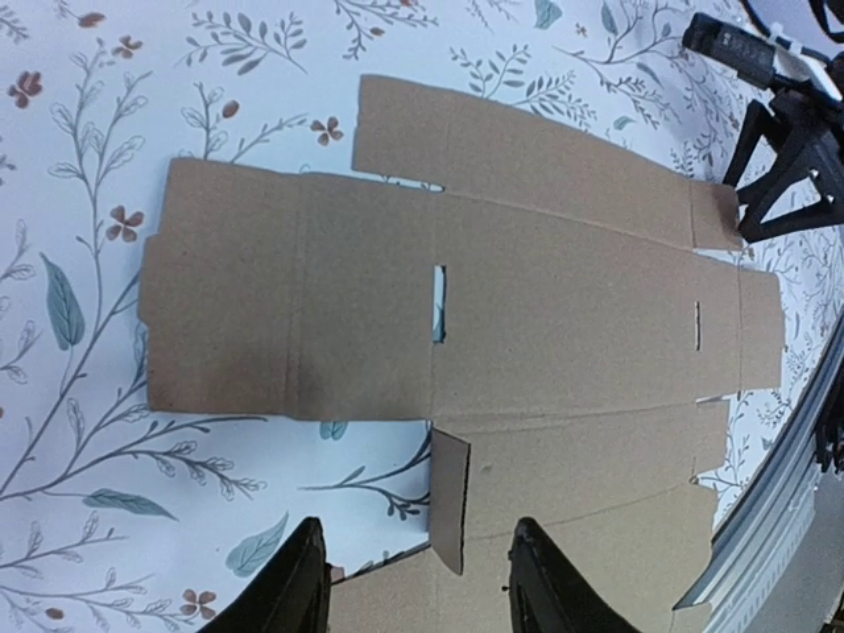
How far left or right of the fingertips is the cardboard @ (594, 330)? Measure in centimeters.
8.3 cm right

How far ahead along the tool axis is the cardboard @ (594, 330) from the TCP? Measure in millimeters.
119 mm

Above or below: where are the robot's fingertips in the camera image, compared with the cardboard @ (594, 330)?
below

